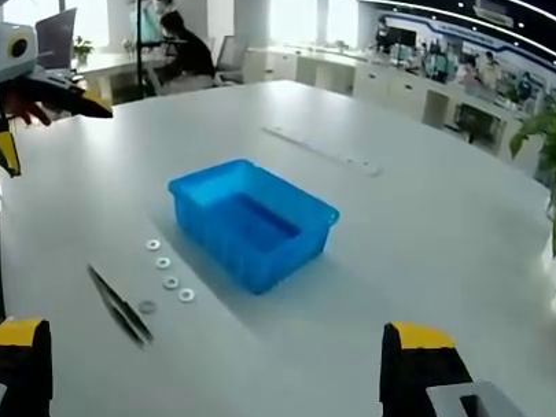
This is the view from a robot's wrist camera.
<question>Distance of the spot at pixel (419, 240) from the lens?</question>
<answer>Roughly 0.370m.</answer>
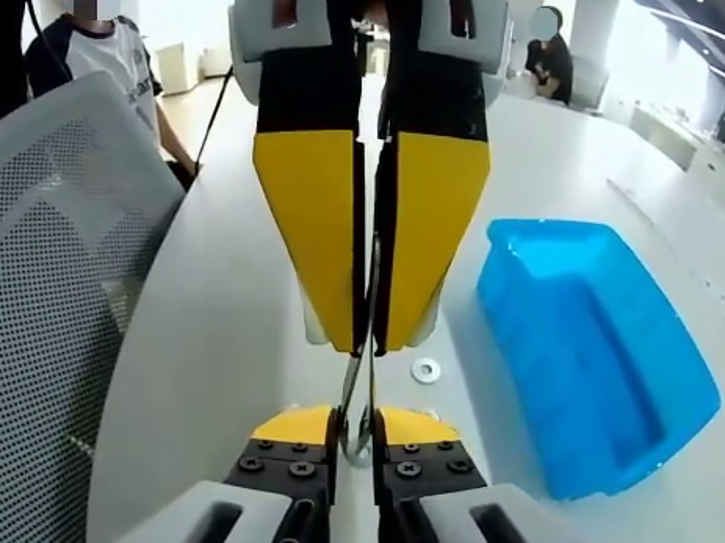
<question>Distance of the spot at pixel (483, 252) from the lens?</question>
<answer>Roughly 0.250m.</answer>
